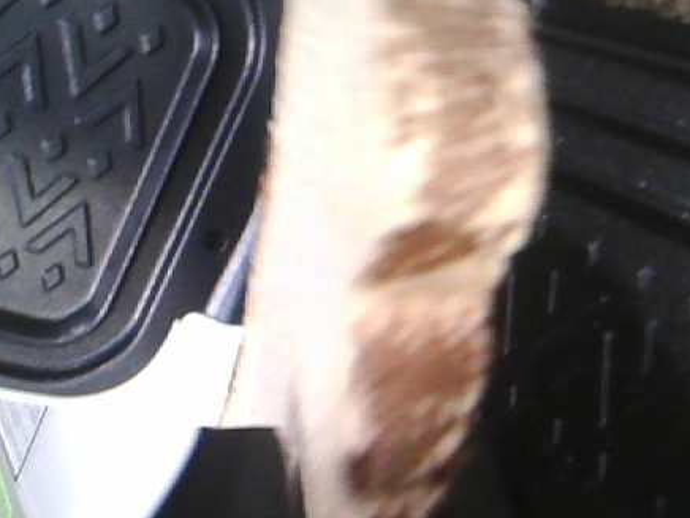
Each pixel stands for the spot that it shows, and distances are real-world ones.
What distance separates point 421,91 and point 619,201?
0.289 feet

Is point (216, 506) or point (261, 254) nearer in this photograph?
point (216, 506)

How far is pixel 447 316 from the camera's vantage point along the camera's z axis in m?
0.08

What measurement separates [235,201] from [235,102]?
1.08 inches

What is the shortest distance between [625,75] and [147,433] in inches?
11.17

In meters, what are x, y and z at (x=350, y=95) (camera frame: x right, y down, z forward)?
(0.001, -0.018, 0.087)

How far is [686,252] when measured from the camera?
144 millimetres

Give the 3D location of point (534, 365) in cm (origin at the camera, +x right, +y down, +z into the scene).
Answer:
(3.9, 2.2, 16.2)

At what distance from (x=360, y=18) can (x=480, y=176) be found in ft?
0.08

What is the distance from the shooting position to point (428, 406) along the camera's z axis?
8.4 cm

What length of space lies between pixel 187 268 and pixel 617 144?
120mm

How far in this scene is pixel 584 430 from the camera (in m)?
0.15

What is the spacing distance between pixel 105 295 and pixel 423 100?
154 mm

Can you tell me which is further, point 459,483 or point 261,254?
point 261,254

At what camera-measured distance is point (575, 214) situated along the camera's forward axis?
0.535 feet

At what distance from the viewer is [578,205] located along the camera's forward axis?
6.41 inches

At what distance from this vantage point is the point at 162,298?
0.22m

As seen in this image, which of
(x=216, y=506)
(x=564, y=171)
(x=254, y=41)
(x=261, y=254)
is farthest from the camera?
(x=254, y=41)

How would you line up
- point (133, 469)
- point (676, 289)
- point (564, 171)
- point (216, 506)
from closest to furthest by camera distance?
point (216, 506) → point (676, 289) → point (564, 171) → point (133, 469)

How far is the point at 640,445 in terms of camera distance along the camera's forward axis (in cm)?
14.1

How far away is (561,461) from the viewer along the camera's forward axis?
15.2 cm

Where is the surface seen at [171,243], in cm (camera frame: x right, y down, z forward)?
(-4.8, -0.4, 21.6)

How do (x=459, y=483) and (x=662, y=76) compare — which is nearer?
(x=459, y=483)
